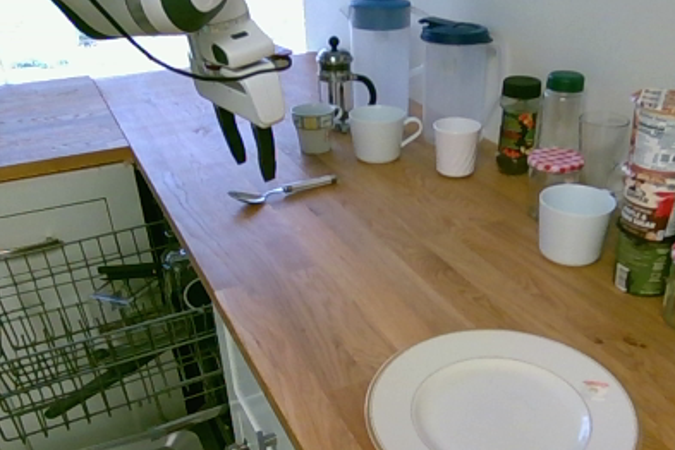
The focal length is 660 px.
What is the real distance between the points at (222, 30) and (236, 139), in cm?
19.3
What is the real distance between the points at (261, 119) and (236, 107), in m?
0.072
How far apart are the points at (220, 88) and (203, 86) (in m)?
0.063
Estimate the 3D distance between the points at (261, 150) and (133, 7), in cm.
24.2
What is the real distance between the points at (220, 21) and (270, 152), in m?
0.179
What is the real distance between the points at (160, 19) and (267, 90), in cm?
15.0
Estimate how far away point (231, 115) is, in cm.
96.4
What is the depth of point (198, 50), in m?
0.842
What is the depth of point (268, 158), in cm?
92.8
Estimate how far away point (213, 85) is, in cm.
92.0
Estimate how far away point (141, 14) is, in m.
0.728
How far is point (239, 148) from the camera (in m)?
0.996
